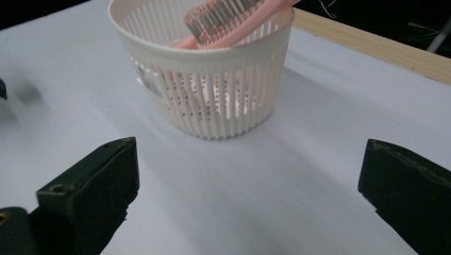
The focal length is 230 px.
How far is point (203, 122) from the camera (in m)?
0.203
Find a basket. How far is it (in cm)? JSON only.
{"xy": [212, 86], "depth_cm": 16.6}
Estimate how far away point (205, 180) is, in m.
0.198
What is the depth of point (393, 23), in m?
1.496
